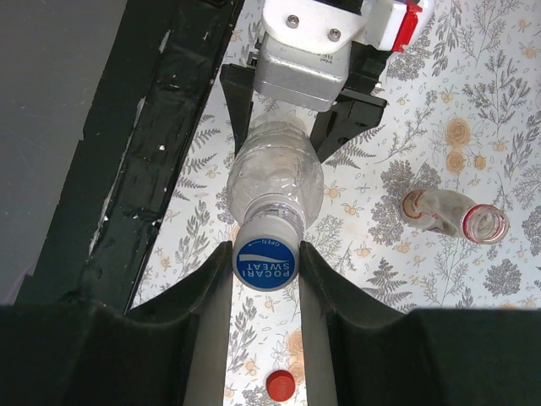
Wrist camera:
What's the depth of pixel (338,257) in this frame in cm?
46
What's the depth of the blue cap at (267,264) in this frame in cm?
13
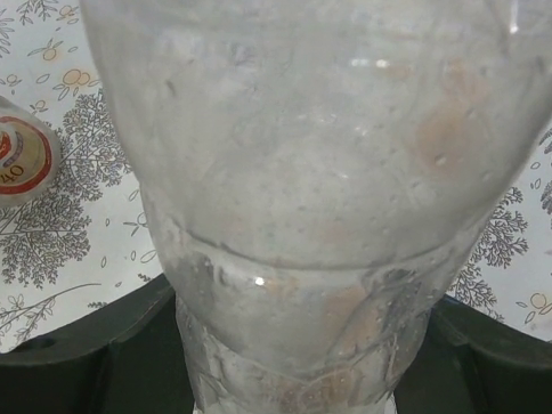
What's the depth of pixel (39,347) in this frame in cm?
7
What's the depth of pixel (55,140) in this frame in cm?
25
